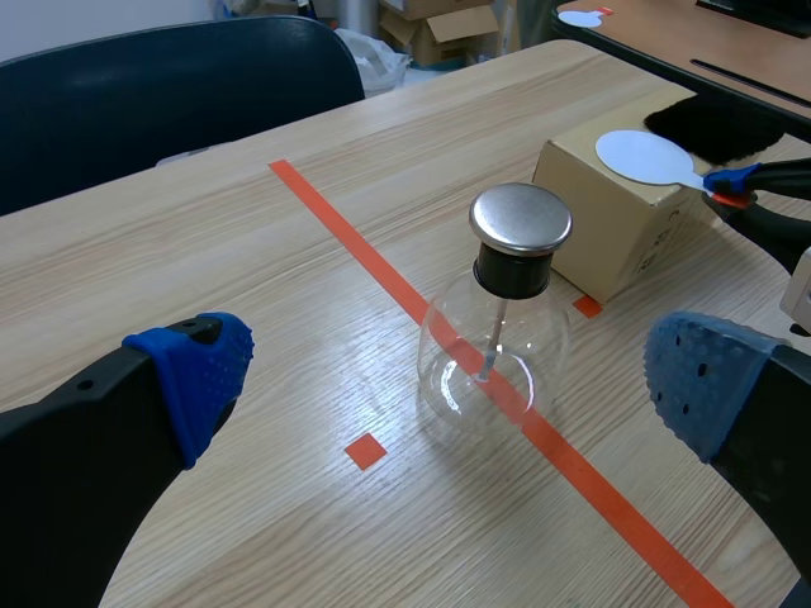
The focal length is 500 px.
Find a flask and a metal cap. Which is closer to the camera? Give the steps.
Flask: at (494, 335), depth ≈ 26.8 cm
Metal cap: at (520, 221), depth ≈ 23.1 cm
Comparison: 23.1 < 26.8
Answer: metal cap
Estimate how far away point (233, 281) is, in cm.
40.0
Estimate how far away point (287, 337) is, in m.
0.368
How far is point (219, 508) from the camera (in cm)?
28.9
